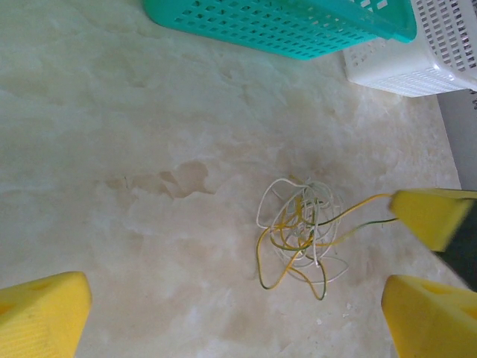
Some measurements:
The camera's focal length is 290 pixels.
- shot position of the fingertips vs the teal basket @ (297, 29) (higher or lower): Lower.
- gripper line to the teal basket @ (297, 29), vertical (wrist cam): Up 7.9 centimeters.
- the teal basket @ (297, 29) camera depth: 24.3 centimeters.
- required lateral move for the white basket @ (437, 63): Right.
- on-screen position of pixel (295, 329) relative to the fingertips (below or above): Below.
